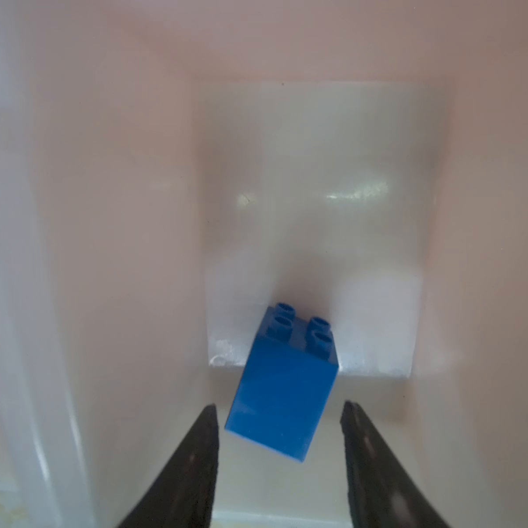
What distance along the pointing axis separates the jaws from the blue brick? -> 16mm
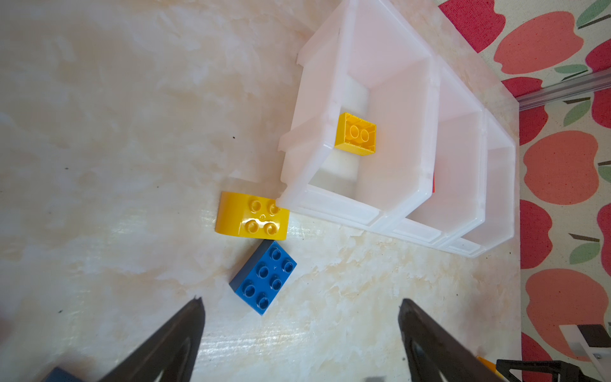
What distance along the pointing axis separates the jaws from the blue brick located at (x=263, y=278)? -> 61mm
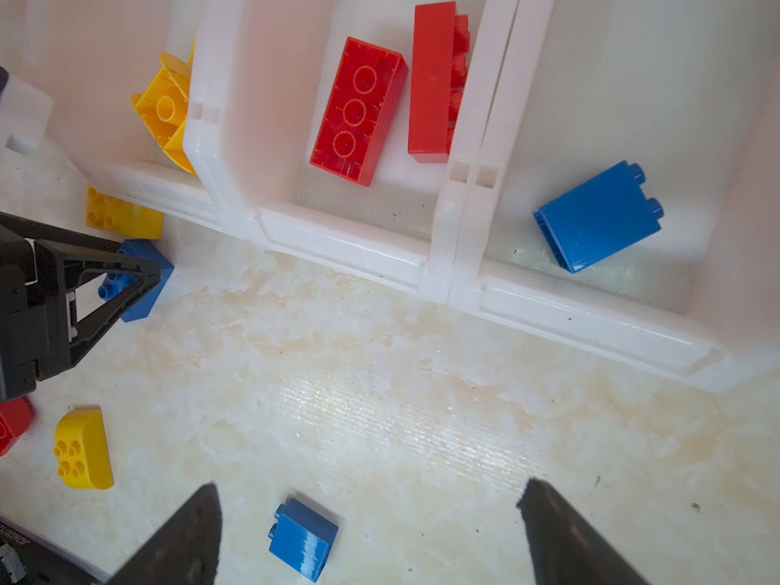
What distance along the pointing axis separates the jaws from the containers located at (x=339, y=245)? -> 126mm
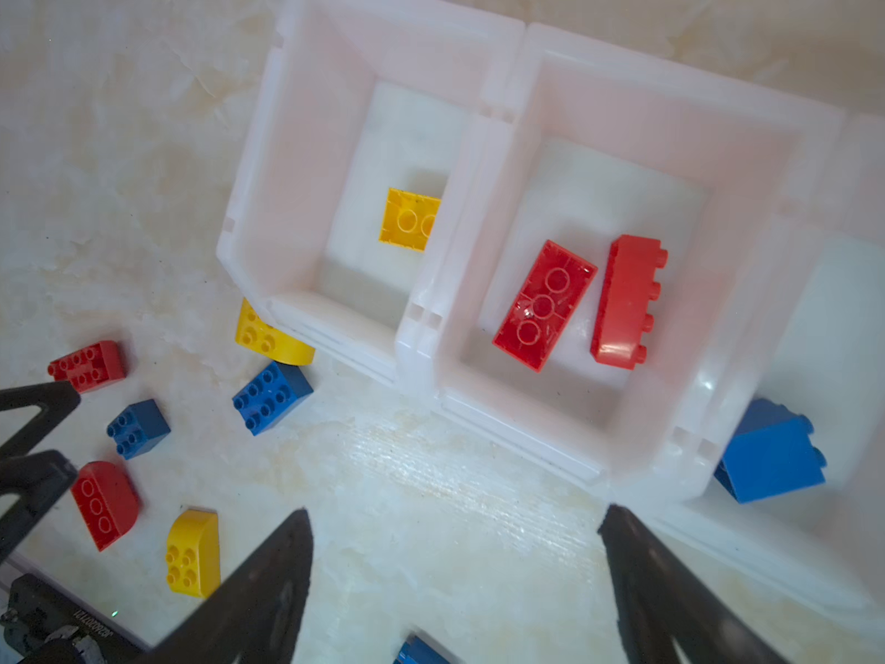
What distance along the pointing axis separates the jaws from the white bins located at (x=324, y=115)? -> 187mm
